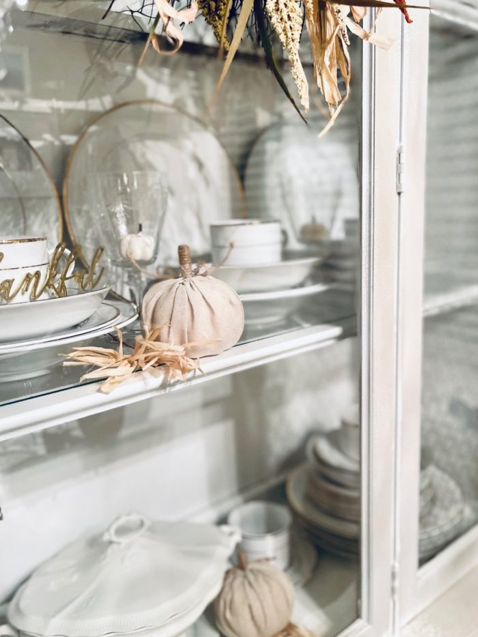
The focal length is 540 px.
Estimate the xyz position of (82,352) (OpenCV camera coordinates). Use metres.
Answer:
(-0.17, 0.04, 0.58)

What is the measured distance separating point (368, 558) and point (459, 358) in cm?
44

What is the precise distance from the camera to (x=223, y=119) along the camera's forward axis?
1.00 meters

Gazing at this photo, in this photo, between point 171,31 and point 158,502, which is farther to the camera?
point 158,502

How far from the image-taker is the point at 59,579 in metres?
0.77

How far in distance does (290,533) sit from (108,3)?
906mm

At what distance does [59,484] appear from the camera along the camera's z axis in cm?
88

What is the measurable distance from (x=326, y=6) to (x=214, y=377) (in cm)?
44

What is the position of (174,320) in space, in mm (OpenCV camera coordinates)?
(-72, 2, 604)

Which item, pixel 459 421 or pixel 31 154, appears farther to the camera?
pixel 459 421

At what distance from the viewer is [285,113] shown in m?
1.02

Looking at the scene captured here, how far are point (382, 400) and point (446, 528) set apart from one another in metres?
0.39

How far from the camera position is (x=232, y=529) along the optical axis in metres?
0.88

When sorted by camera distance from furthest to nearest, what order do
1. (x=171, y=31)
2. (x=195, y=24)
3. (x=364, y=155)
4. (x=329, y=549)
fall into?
(x=329, y=549) → (x=195, y=24) → (x=364, y=155) → (x=171, y=31)

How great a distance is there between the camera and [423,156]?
748 mm

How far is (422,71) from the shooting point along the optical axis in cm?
73

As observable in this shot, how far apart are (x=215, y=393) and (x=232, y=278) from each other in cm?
36

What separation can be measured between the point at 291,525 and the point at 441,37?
0.90 meters

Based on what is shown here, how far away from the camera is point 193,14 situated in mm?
565

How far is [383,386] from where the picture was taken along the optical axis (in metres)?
0.76

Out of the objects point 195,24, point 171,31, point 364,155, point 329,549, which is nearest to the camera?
point 171,31

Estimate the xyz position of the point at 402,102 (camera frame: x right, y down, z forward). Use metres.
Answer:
(0.22, -0.28, 0.70)

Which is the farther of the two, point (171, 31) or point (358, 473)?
point (358, 473)
